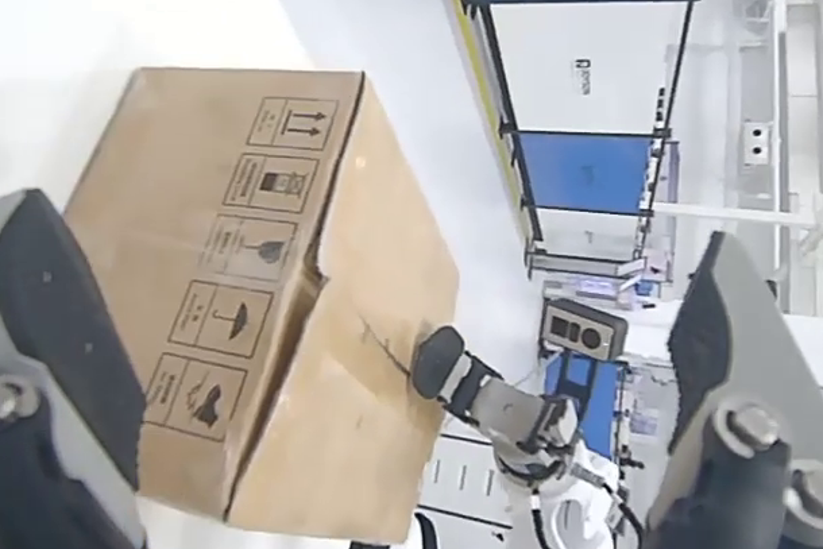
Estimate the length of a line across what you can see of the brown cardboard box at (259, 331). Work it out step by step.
Real size ≈ 24.4 cm
Edges: (255, 529), (265, 73)
Size in the image = √((265 - 255)² + (529 - 73)²) = 456 px
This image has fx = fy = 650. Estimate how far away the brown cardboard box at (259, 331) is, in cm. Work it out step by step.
Distance = focal length · real size / size in the image = 650 · 24.4 / 456 = 34.8 cm
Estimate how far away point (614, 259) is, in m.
6.013
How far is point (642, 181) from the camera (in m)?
4.720
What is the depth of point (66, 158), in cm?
37.4
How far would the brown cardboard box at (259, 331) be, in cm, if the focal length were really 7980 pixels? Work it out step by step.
Distance = focal length · real size / size in the image = 7980 · 24.4 / 456 = 427.0 cm
